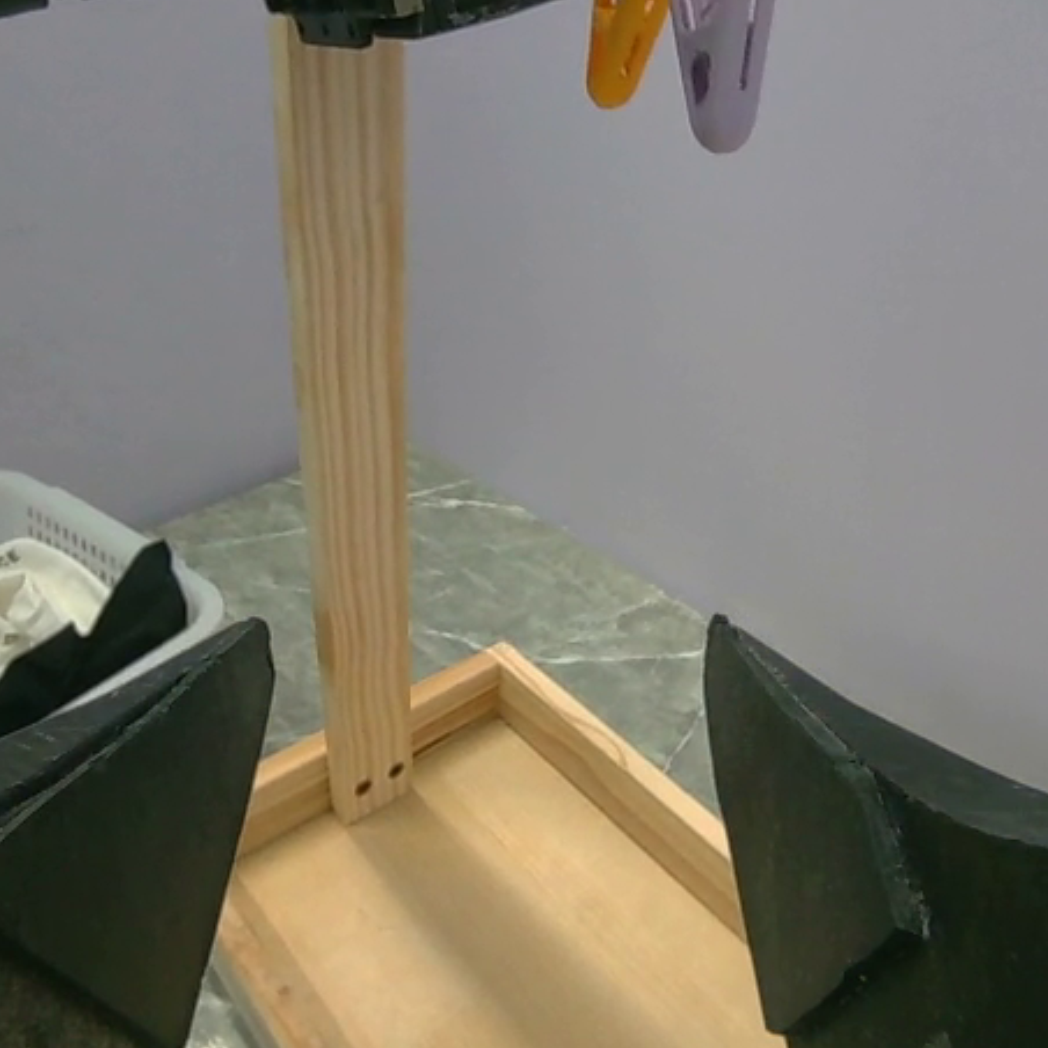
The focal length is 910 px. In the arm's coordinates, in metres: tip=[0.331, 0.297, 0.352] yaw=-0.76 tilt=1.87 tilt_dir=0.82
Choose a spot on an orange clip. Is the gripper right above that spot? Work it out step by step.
Orange clip: at (627, 28)
Going straight down, the gripper lands: below the image
Error right in the image ≈ 0.032 m
Error up in the image ≈ 0.174 m
Image right, in the arm's axes = (cos(yaw), sin(yaw)) = (cos(-0.76), sin(-0.76)) = (0.725, -0.689)
Image up, in the arm's axes = (-sin(yaw), cos(yaw)) = (0.689, 0.725)
Move = error right × image right + error up × image up = 0.032 × (0.725, -0.689) + 0.174 × (0.689, 0.725) = (0.143, 0.104) m
Target = tip + move = (0.331, 0.297) + (0.143, 0.104) = (0.474, 0.401) m
Distance to move = √(0.143² + 0.104²) = 0.177 m
Lined up (within 0.02 m)? 0.177 ≥ 0.02, so no
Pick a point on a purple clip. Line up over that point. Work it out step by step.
Purple clip: at (719, 33)
Going straight down, the gripper lands: below the image
Error right in the image ≈ 0.049 m
Error up in the image ≈ 0.130 m
Image right, in the arm's axes = (cos(yaw), sin(yaw)) = (cos(-0.76), sin(-0.76)) = (0.725, -0.689)
Image up, in the arm's axes = (-sin(yaw), cos(yaw)) = (0.689, 0.725)
Move = error right × image right + error up × image up = 0.049 × (0.725, -0.689) + 0.130 × (0.689, 0.725) = (0.125, 0.060) m
Target = tip + move = (0.331, 0.297) + (0.125, 0.060) = (0.456, 0.357) m
Distance to move = √(0.125² + 0.060²) = 0.139 m
Already lined up (within 0.02 m)? 0.139 ≥ 0.02, so no
